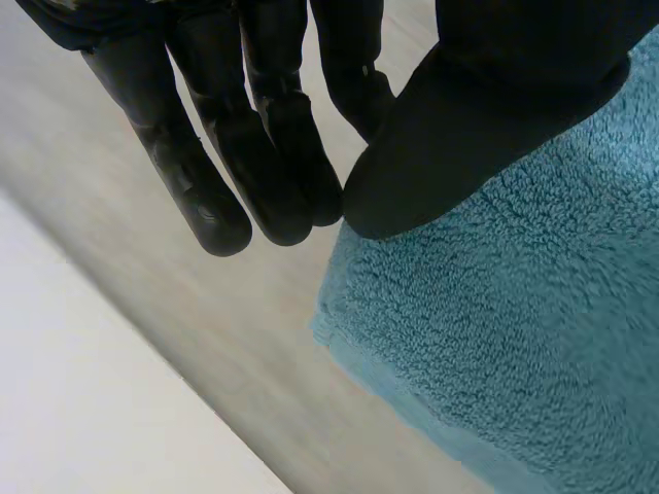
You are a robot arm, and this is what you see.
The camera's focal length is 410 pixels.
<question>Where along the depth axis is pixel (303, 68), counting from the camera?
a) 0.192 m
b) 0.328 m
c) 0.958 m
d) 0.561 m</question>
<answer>d</answer>
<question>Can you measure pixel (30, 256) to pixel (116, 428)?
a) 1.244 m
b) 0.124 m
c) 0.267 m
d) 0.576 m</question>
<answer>c</answer>
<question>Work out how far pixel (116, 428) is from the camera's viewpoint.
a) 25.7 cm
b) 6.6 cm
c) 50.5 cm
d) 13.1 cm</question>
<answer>c</answer>
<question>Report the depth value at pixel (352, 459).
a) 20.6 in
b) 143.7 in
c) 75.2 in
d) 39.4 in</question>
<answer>a</answer>
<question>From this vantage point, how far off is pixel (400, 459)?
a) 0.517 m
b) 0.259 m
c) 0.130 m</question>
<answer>a</answer>
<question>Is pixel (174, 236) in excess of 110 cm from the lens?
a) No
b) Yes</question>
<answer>a</answer>
